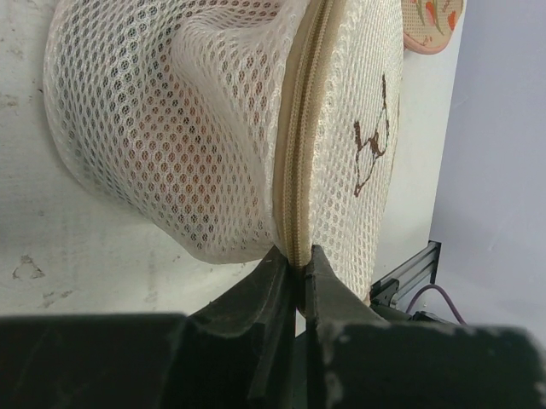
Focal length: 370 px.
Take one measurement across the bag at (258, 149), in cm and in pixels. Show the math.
Real size ≈ 16.6 cm
Opposite edges: (57, 149), (394, 149)
Apparent size = 394 - 57 = 337 px
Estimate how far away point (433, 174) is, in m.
0.649
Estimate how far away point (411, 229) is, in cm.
61.4
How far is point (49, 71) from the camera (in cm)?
16.0
